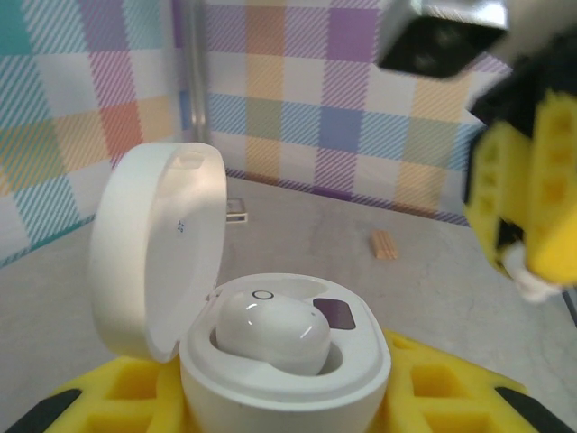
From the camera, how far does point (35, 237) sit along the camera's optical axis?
542mm

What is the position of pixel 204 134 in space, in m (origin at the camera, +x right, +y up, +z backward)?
(-0.190, 0.199, -0.851)

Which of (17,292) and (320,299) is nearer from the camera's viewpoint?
(320,299)

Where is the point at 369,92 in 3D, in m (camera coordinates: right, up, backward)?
(0.166, 0.242, -0.681)

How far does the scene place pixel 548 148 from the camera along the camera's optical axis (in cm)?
12.2

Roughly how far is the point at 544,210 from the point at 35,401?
0.398 meters

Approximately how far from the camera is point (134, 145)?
27.42 inches

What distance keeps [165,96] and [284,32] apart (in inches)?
11.03

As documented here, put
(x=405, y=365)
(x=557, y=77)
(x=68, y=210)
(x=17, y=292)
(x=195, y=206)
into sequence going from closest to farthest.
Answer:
(x=405, y=365)
(x=195, y=206)
(x=557, y=77)
(x=17, y=292)
(x=68, y=210)

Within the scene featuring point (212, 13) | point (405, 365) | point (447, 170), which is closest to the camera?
point (405, 365)

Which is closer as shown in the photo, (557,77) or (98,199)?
(557,77)

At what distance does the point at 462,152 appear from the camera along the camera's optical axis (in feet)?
2.160

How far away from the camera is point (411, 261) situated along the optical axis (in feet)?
1.735

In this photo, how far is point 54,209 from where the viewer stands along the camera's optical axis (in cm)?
56.2

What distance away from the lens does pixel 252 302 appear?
0.063 m

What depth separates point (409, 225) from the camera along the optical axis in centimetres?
63.2

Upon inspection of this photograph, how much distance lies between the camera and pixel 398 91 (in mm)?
661

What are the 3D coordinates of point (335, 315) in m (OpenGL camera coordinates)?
(0.011, -0.021, -0.075)

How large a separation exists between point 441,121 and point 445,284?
32.6 cm

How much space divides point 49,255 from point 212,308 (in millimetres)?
538

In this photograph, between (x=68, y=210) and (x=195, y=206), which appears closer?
(x=195, y=206)

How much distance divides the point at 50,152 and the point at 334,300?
599 mm

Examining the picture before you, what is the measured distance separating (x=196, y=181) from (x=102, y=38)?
63.8 cm
